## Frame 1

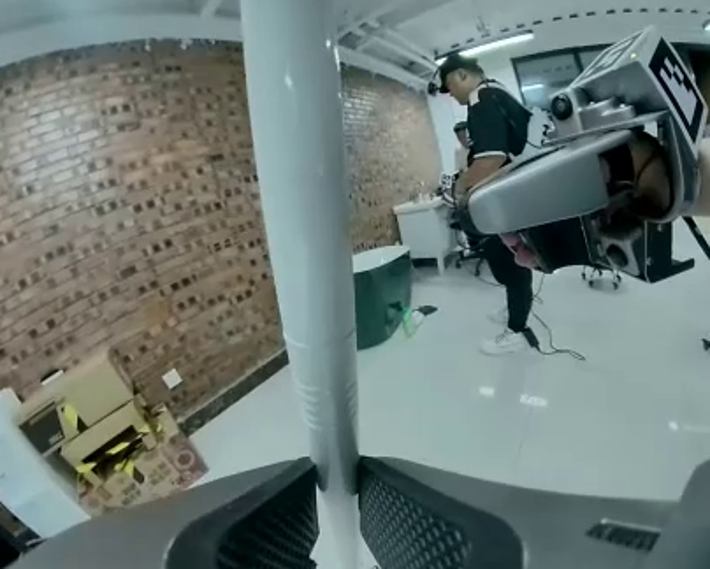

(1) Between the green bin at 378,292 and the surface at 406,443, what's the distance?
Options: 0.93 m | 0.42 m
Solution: 0.93 m
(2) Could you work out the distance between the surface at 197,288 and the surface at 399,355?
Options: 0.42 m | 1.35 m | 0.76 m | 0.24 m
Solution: 1.35 m
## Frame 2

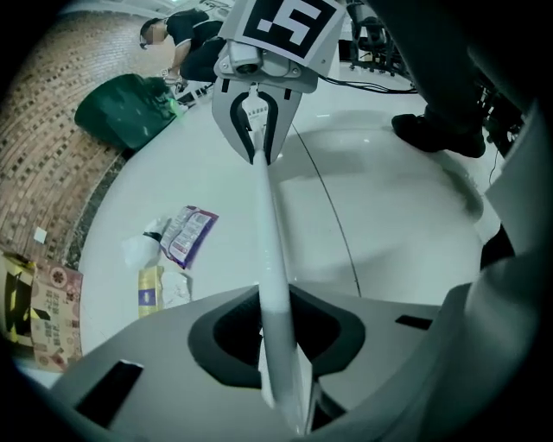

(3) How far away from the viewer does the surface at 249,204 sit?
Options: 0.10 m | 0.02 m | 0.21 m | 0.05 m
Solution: 0.21 m
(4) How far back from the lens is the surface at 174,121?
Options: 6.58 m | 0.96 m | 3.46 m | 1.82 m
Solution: 0.96 m
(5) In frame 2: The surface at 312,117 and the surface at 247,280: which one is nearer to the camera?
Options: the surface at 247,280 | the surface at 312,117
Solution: the surface at 247,280
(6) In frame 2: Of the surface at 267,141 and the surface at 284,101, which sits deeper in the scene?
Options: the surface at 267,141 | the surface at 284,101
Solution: the surface at 267,141
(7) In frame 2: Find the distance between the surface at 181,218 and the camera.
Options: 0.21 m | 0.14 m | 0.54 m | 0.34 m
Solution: 0.21 m
